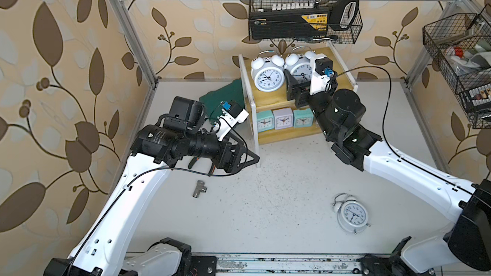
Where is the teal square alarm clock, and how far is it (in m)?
(264, 119), 0.837 m
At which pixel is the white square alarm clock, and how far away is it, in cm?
(283, 118), 84.7 cm
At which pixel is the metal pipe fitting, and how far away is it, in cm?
(200, 187), 89.8 cm
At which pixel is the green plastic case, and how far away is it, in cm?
(210, 102), 111.0 cm
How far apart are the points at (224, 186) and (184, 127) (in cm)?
44.6
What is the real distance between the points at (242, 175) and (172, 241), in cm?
31.8
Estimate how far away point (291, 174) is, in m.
0.945
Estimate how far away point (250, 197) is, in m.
0.900
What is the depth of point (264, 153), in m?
0.998
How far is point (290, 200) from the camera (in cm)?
89.1
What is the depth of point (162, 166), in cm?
46.2
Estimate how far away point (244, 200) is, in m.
0.886
